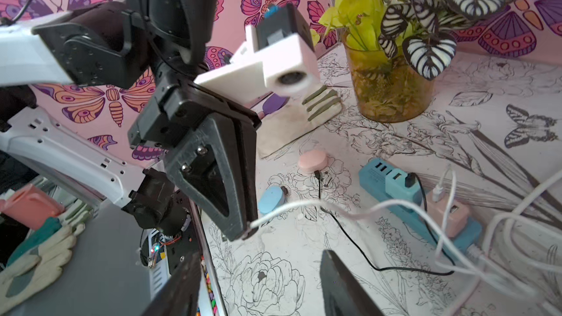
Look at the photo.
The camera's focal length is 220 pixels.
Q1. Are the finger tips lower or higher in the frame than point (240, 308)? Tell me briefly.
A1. The finger tips are higher in the frame.

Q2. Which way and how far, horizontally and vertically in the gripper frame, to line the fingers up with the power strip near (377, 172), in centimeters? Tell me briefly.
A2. You'd move 19.5 cm right and 12.4 cm down.

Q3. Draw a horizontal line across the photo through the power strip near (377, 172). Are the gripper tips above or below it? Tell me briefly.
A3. In the photo, the gripper tips are below the power strip near (377, 172).

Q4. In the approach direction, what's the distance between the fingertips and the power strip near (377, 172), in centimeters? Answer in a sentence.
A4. The remaining forward travel before the fingers are even with the power strip near (377, 172) is 24.7 cm.

